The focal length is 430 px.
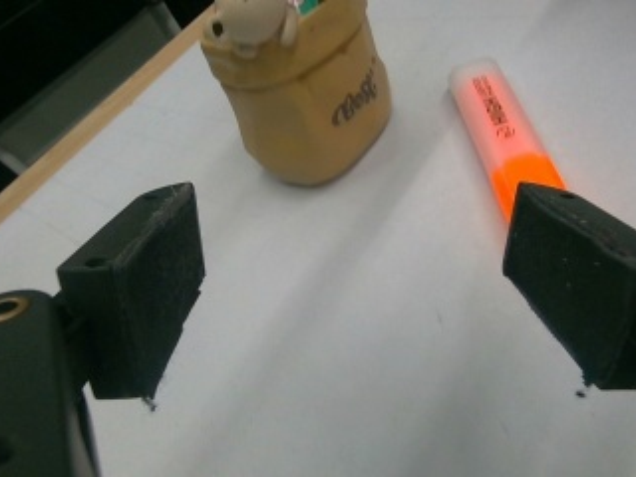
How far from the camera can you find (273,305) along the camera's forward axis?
0.191 metres

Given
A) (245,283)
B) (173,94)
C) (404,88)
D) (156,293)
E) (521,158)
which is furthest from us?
(173,94)

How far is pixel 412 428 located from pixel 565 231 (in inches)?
3.38

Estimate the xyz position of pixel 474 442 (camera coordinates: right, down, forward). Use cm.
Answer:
(4.8, 6.3, 13.0)

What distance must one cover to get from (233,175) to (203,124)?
7.3 cm

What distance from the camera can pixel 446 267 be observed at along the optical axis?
17.0 centimetres

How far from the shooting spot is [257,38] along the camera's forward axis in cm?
16.1

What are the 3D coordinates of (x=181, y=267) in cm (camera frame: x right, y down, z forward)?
(-3.1, 0.7, 9.9)

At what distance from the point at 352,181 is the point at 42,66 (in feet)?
5.350

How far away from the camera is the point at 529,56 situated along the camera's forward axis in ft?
0.743

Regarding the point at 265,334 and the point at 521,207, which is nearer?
the point at 521,207

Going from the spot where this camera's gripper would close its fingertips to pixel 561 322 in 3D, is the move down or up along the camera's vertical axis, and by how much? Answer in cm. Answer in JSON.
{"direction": "down", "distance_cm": 2.2}

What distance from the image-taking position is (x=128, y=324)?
2.92 inches

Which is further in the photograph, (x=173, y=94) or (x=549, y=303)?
(x=173, y=94)

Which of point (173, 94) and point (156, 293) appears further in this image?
point (173, 94)

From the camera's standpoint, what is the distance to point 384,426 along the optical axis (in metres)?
0.143

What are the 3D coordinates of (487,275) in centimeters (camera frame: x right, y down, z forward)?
(6.5, 1.4, 16.2)

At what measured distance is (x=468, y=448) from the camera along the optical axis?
0.130 m

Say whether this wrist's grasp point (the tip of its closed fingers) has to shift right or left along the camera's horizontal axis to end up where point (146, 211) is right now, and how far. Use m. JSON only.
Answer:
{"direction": "left", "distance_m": 0.045}

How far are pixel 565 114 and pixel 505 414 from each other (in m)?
0.140

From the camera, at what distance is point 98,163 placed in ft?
1.078

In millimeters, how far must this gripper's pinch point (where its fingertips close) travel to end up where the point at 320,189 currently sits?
118

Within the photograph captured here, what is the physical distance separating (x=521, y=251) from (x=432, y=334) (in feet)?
0.211

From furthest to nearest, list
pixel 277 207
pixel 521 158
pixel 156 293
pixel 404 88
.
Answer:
pixel 404 88 → pixel 277 207 → pixel 521 158 → pixel 156 293

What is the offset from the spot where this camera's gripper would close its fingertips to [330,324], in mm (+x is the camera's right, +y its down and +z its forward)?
(-3, 39, 66)

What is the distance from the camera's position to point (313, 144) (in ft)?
0.662
